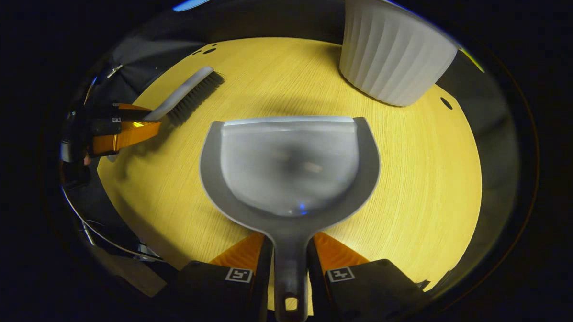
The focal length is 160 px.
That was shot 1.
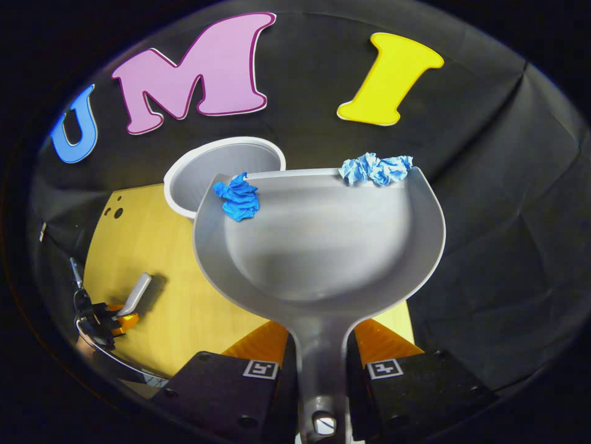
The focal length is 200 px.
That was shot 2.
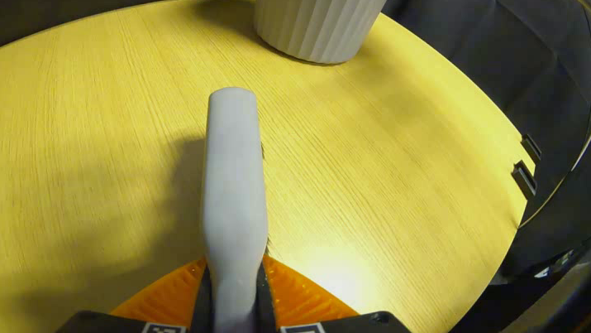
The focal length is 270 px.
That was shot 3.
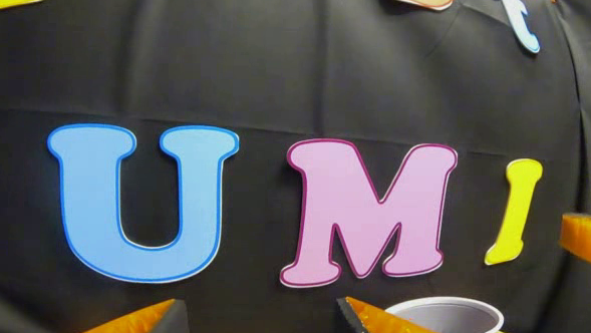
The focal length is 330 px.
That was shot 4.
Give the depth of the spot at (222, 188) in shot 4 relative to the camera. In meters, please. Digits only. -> 0.501
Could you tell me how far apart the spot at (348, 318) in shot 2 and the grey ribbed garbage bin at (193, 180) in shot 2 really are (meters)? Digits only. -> 0.413
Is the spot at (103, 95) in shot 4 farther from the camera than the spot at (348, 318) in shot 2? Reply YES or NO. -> YES
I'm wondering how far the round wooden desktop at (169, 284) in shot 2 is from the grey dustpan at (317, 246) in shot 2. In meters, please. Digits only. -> 0.466
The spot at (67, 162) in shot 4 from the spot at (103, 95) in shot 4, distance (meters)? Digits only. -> 0.136
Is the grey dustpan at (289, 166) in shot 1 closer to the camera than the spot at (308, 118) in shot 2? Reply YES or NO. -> YES
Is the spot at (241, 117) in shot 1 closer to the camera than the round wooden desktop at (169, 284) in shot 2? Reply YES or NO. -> YES
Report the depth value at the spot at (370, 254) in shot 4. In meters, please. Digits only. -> 0.563
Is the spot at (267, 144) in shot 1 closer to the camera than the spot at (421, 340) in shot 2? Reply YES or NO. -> YES
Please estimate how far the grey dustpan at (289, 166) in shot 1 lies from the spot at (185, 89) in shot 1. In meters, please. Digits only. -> 0.227
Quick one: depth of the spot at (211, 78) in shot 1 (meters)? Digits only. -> 0.235
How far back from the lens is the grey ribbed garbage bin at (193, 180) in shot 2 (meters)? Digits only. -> 0.380
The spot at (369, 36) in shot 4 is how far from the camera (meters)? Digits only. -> 0.534
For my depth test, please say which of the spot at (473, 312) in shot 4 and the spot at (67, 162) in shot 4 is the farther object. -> spot at (473, 312) in shot 4
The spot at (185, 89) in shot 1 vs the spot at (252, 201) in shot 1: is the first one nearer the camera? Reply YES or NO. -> NO
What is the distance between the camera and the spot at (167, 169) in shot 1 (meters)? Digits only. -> 0.192
